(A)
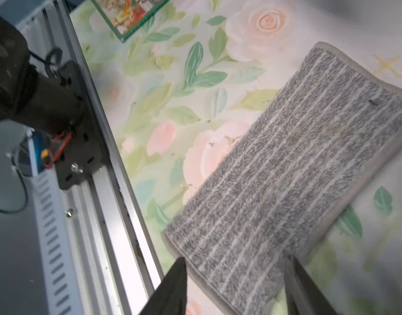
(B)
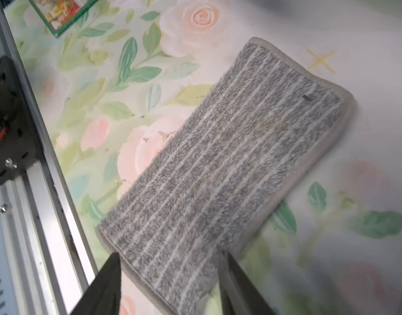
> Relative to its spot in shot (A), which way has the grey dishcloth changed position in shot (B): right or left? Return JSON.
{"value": "left"}
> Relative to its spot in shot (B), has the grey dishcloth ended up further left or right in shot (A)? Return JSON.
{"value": "right"}
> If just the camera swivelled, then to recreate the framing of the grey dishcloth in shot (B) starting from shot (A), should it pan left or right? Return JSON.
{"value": "right"}
